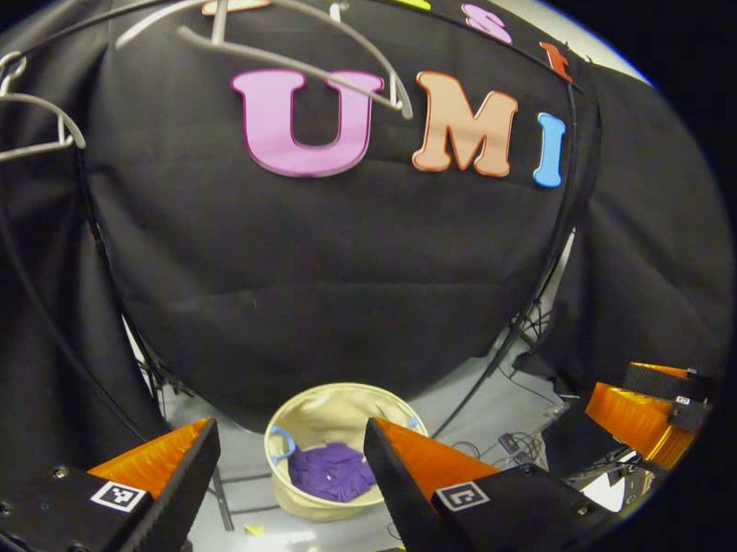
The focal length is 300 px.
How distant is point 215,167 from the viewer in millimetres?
488

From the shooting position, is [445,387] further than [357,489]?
Yes

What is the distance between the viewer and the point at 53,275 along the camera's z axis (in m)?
0.310

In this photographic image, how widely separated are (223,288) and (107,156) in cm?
41.6

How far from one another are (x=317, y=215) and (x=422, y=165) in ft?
0.855

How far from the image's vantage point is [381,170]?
595 millimetres

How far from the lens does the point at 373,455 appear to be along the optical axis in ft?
0.388

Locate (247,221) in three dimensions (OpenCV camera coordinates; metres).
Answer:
(-0.241, -0.130, 0.560)

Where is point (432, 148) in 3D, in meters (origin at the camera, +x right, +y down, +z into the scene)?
(0.154, -0.312, 0.587)

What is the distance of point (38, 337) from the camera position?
25.7 centimetres

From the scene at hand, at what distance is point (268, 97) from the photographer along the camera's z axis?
0.452 metres

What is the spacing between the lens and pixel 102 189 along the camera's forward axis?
378mm

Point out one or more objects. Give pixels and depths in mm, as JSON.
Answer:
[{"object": "purple garment", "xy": [333, 471], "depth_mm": 665}, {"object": "round cream laundry hamper", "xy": [320, 409], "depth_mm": 645}]

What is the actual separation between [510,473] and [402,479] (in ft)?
0.131

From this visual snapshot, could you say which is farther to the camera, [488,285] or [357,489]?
[488,285]

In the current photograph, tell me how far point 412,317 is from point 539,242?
0.475 meters

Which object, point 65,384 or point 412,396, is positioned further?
point 412,396

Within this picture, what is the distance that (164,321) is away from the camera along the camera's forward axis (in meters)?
0.542
